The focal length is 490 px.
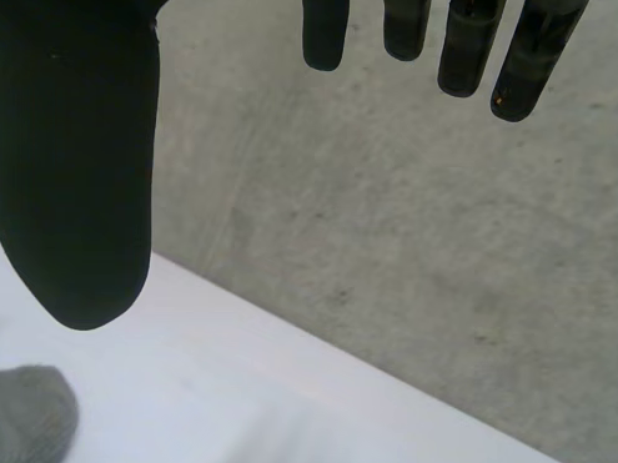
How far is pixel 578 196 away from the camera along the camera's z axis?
0.624m

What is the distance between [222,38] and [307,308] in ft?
1.363

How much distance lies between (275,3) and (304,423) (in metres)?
0.549

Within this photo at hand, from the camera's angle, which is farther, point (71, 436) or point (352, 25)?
point (352, 25)

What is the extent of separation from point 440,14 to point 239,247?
429 mm

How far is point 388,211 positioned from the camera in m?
0.687

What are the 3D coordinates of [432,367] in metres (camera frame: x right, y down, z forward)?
(0.177, 0.195, 0.706)

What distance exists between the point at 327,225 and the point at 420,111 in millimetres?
202

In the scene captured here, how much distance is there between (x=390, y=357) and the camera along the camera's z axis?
71.8 cm

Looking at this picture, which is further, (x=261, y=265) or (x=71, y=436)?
(x=261, y=265)

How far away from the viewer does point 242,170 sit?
730 millimetres

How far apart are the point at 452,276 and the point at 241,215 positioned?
1.041 ft

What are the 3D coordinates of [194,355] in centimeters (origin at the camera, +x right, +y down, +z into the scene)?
(-13.3, 14.3, 57.3)

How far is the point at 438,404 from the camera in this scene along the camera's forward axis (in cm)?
69.2

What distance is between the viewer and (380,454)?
1.821 ft

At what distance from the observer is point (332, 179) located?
2.292 ft

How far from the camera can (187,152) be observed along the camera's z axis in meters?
0.747

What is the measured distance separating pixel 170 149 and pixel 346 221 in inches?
11.54

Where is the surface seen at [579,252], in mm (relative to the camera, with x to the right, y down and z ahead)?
(352, 28, 635)

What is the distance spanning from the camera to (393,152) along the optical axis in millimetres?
672

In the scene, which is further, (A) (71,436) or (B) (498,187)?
(B) (498,187)
